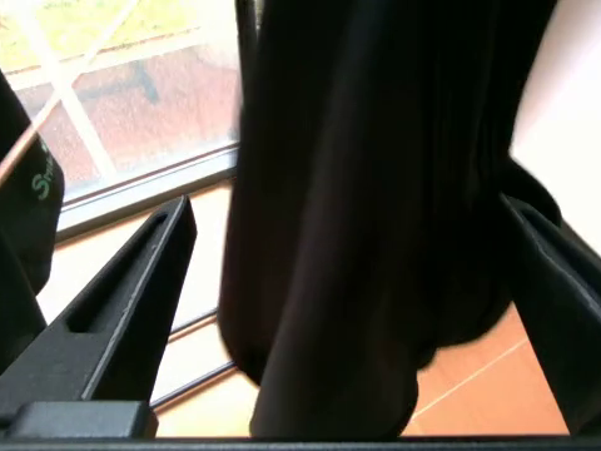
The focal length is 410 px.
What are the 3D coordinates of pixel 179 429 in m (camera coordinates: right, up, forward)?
(-0.300, -0.505, 1.020)

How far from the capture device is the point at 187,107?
3.915 feet

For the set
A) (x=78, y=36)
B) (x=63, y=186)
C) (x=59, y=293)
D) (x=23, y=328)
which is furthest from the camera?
(x=59, y=293)

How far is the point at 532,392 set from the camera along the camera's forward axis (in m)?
1.155

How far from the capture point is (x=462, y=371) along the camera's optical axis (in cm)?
116.5

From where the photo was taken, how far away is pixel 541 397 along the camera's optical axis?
1.146m

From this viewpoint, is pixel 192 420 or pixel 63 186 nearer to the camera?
pixel 63 186

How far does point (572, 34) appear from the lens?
1097 mm

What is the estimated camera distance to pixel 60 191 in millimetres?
673

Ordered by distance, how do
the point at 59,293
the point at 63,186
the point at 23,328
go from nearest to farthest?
the point at 23,328 < the point at 63,186 < the point at 59,293

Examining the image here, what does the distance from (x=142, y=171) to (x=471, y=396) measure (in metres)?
1.179

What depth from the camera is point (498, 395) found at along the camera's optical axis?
1.141m

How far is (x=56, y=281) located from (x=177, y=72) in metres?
0.668

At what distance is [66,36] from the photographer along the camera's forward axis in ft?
2.937

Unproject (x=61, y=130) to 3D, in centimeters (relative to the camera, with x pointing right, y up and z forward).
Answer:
(-59.9, 23.8, 103.9)

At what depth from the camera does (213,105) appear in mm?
1238

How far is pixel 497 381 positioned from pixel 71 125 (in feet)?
4.429

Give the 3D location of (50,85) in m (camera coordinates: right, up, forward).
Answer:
(-0.573, 0.321, 0.950)

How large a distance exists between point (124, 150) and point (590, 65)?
133.0 centimetres

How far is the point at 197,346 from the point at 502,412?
86.4cm

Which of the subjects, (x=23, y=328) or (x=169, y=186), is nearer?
(x=23, y=328)

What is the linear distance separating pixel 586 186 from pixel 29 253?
1.432m

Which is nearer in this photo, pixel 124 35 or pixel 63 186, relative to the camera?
pixel 63 186
